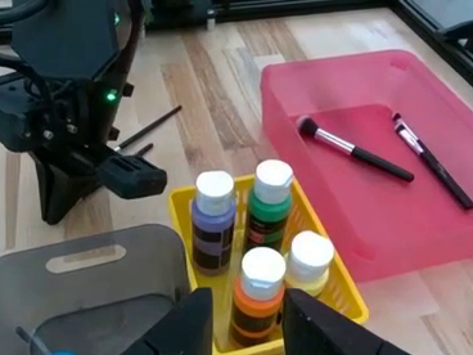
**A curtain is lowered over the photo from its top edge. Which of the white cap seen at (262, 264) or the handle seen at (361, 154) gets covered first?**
The handle

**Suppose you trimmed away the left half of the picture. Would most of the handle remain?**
Yes

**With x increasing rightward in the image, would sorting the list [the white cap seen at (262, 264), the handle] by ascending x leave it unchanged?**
Yes

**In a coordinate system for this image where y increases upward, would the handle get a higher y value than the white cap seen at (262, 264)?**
Yes

